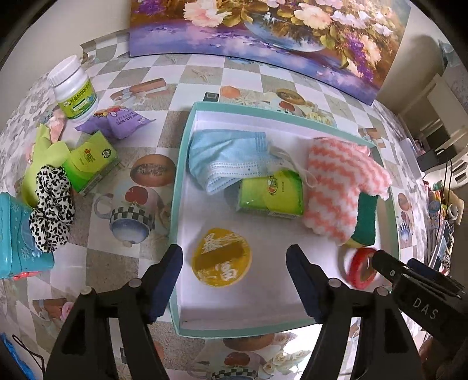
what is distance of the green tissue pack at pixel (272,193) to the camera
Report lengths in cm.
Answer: 16.1 centimetres
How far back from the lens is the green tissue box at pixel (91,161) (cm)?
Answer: 14.3 centimetres
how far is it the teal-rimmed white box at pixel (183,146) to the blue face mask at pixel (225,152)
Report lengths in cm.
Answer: 4.2 centimetres
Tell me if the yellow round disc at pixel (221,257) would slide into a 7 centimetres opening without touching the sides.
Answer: yes
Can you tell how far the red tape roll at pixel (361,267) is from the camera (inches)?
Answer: 6.3 inches
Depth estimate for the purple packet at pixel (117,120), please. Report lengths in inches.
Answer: 5.8 inches
